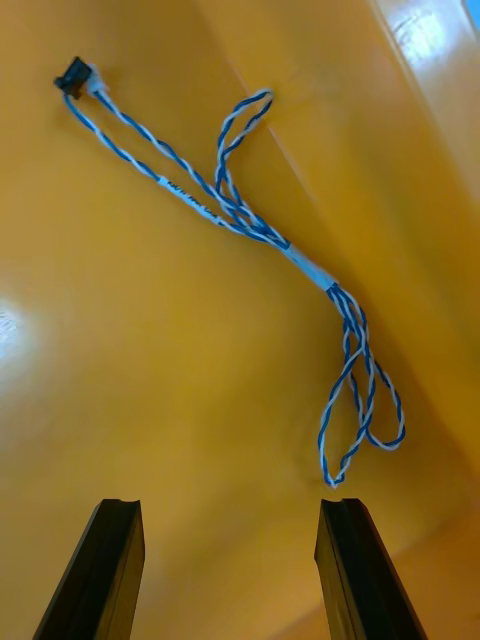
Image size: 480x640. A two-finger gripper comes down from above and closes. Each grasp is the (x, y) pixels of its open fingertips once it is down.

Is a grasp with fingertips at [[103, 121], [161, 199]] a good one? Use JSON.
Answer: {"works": true}

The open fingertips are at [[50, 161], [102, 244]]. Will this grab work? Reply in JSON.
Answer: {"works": false, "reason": "misses"}

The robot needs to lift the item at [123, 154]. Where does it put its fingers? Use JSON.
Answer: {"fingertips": [[106, 196], [151, 126]]}

